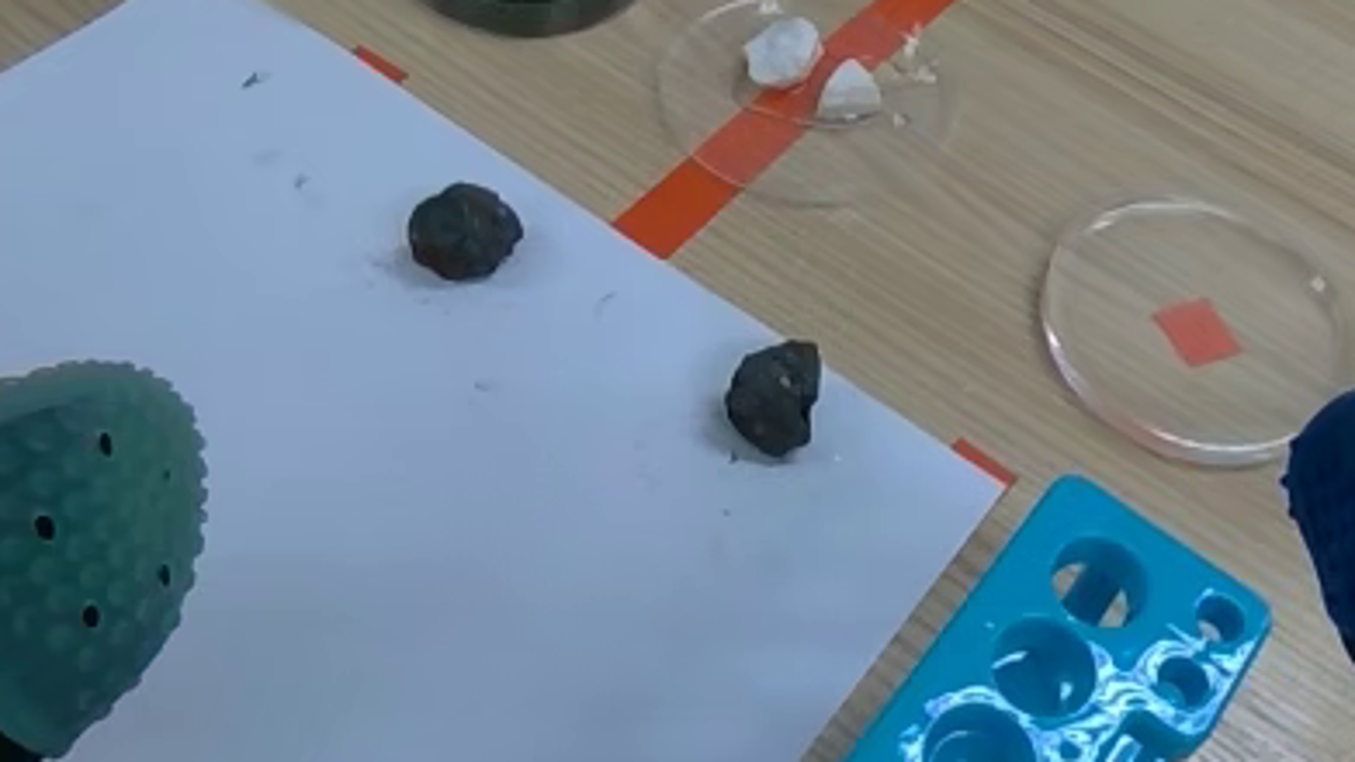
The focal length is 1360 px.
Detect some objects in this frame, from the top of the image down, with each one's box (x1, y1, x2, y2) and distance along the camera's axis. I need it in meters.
white rock: [745, 17, 821, 90]; 0.416 m
white rock: [818, 59, 884, 121]; 0.415 m
black rock: [409, 184, 523, 281]; 0.356 m
clear petri dish: [1040, 197, 1352, 468]; 0.395 m
black rock: [724, 339, 821, 457]; 0.341 m

